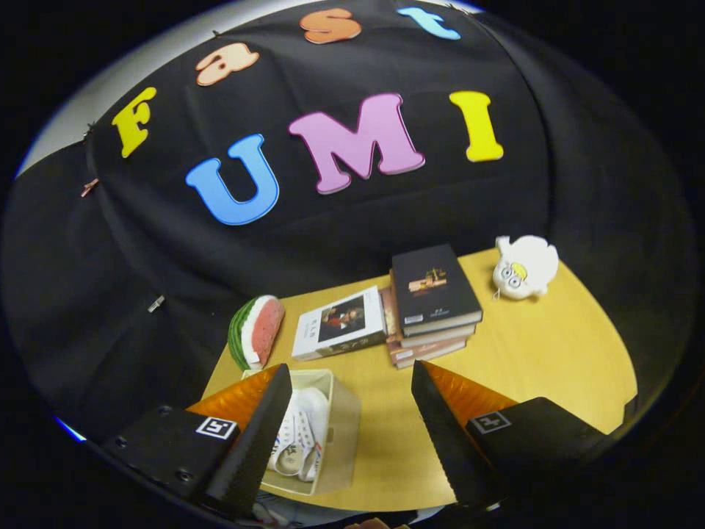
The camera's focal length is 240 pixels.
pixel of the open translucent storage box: 345,433
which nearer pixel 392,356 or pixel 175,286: pixel 392,356
